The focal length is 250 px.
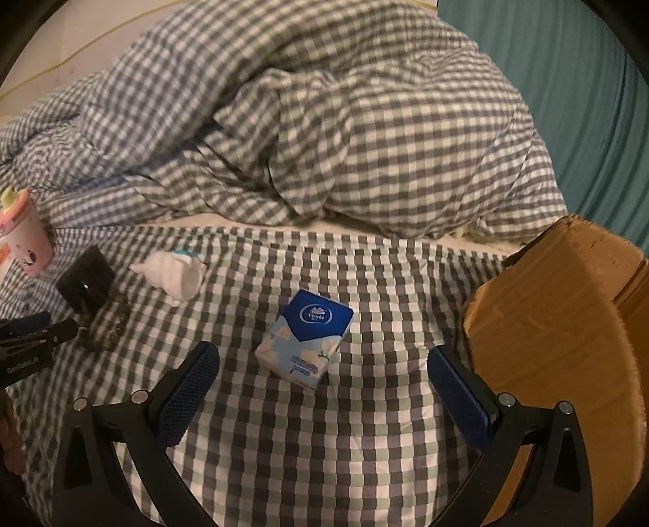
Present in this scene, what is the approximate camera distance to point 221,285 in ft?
0.754

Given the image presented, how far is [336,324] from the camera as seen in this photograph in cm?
19.6

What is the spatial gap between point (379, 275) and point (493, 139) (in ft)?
0.719

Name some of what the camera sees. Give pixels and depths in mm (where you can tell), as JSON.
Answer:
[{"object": "tissue pack", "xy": [304, 339], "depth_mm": 184}, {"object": "cardboard box", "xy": [568, 324]}]

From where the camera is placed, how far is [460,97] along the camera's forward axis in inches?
7.65

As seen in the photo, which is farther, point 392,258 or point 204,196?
point 204,196

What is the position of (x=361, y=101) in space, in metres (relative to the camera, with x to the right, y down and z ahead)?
(0.034, -0.156, 0.190)

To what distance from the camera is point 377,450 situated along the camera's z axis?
0.470ft

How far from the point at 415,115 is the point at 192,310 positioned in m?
0.282

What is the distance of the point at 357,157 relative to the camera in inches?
8.38

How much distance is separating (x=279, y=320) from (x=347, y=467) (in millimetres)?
127

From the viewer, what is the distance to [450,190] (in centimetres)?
22.7

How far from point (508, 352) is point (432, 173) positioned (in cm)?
17.9

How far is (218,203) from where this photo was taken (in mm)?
292

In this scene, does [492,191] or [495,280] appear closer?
[495,280]

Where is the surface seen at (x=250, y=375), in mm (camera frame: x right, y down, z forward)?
(-58, 81, 178)

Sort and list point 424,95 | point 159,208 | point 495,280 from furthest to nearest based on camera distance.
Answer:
point 159,208, point 424,95, point 495,280

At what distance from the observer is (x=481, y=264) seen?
10.55 inches
